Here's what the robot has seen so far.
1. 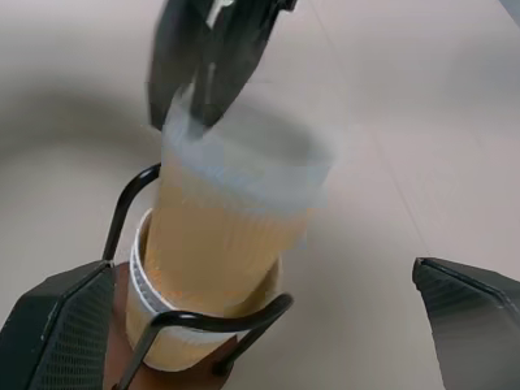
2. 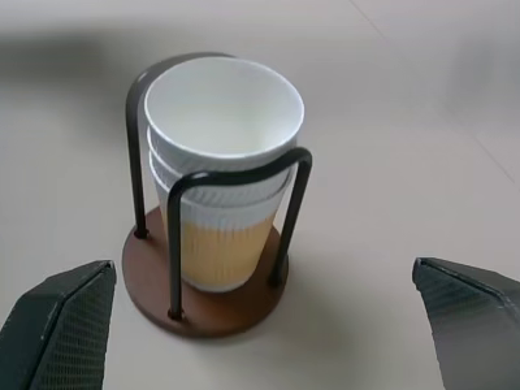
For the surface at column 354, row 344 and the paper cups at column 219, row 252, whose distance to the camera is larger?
surface at column 354, row 344
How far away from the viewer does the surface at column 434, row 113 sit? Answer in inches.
17.2
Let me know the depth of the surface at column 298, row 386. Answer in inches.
10.8
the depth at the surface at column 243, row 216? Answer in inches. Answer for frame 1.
7.6
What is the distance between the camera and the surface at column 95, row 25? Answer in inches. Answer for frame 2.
18.4
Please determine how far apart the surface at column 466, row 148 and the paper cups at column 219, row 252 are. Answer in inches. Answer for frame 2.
9.8
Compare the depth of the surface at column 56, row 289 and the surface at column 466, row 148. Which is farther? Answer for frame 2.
surface at column 466, row 148
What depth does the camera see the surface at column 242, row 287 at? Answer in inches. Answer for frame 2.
11.6
